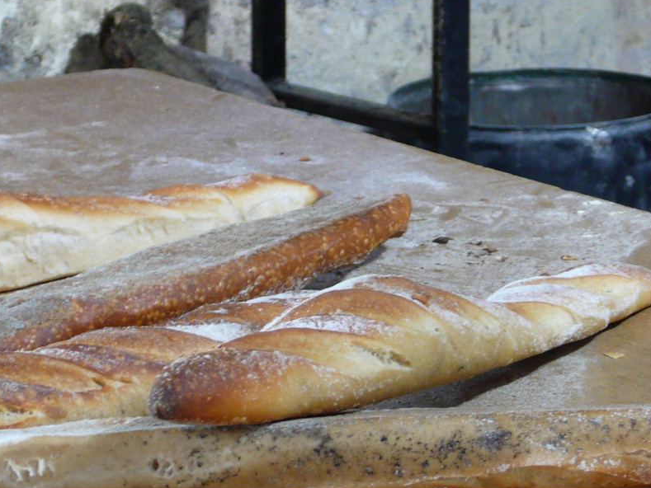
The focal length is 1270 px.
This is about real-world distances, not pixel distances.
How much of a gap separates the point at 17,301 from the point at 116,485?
0.48 metres

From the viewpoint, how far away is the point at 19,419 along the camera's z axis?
3.63ft

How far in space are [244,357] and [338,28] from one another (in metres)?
3.43

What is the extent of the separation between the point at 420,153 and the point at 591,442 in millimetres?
1283

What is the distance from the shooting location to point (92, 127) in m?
2.50

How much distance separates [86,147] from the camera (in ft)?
7.72

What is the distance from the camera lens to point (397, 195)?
1792 mm

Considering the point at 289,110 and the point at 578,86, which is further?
the point at 578,86

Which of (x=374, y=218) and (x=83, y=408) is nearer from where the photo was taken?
(x=83, y=408)

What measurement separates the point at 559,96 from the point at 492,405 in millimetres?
2542

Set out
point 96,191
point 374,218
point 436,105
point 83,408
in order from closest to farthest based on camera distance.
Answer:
point 83,408 < point 374,218 < point 96,191 < point 436,105

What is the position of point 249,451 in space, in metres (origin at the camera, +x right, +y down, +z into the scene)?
(-0.06, 0.17, 1.01)

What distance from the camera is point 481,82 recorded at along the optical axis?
3.66 meters

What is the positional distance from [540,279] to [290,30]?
2926 mm

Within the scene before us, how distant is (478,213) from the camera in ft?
6.33

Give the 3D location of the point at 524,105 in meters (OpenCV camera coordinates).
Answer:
(0.57, -0.40, 3.70)

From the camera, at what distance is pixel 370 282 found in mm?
1306

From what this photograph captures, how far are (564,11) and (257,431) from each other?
3.92m

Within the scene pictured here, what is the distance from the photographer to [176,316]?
4.69ft

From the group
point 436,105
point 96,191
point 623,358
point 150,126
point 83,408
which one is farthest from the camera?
point 436,105

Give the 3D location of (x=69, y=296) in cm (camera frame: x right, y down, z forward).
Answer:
(-28, 6, 140)

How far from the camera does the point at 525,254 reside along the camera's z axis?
5.72ft
